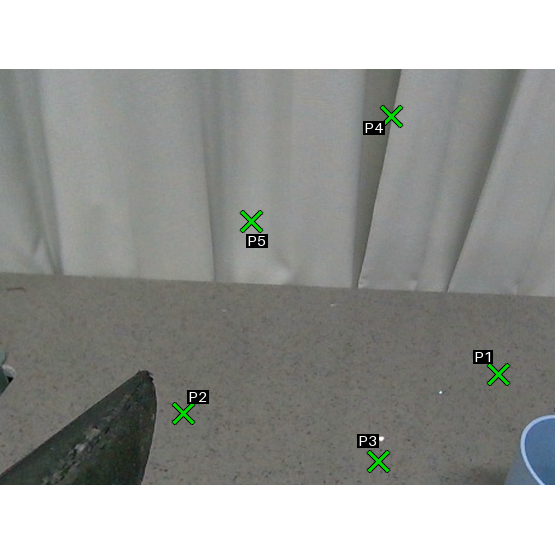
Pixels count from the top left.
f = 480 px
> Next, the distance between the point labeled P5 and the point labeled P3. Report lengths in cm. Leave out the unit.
33.7
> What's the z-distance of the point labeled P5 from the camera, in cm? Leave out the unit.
62.4
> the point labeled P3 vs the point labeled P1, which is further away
point labeled P1
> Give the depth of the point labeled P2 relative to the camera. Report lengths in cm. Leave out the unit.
46.0
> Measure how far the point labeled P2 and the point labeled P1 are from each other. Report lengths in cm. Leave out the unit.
34.1
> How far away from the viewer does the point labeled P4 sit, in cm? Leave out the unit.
53.7
